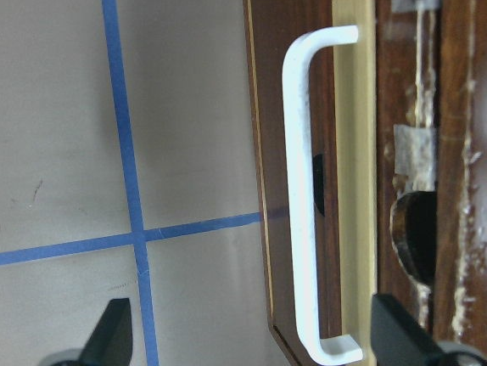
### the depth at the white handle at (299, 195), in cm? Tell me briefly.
Maybe 18.0 centimetres.

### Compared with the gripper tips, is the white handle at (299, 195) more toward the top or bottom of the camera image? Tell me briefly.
The white handle at (299, 195) is nearer the top of the camera image than the gripper tips.

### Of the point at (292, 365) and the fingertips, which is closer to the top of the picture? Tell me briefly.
The fingertips are nearer the top of the picture than the point at (292, 365).

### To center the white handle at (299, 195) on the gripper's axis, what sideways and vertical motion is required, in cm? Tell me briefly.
Move 2.5 centimetres to the right and 4.0 centimetres up.

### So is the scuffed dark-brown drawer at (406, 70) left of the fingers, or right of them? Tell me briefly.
My answer: right.

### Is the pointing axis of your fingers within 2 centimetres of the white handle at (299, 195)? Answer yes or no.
no

